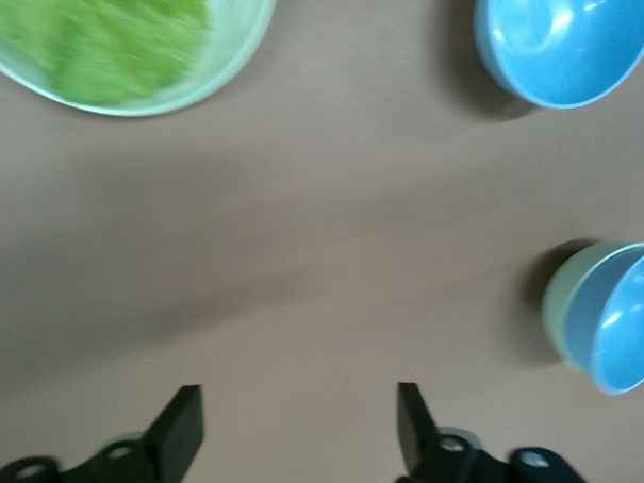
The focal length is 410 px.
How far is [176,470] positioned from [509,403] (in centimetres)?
42.0

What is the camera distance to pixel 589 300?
340mm

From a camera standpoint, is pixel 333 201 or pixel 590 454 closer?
pixel 333 201

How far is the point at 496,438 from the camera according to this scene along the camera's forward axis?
0.461 metres

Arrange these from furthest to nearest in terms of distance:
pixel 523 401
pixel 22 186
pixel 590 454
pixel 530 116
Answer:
pixel 590 454 → pixel 523 401 → pixel 530 116 → pixel 22 186

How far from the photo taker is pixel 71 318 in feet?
1.070

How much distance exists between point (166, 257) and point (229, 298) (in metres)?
0.060

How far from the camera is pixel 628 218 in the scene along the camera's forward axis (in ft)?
1.329

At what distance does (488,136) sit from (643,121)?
0.523ft

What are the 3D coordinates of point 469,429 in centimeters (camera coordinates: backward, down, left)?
(-44.8, 20.7, -16.3)

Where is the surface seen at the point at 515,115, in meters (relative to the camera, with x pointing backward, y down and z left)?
(-0.350, -0.108, -0.166)

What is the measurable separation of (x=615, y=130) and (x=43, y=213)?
485 mm

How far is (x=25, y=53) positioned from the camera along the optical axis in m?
0.246

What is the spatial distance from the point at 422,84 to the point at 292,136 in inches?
4.40

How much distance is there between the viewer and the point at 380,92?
1.055 feet

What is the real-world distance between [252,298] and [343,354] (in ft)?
0.341

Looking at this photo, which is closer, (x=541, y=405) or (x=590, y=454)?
(x=541, y=405)

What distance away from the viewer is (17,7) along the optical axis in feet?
0.765

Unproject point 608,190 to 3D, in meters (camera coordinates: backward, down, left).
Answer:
(-0.390, -0.049, -0.276)

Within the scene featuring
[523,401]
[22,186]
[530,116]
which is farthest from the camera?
[523,401]

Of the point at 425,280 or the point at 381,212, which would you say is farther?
the point at 425,280

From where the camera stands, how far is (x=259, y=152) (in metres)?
0.317

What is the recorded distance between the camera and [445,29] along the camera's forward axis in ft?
1.040
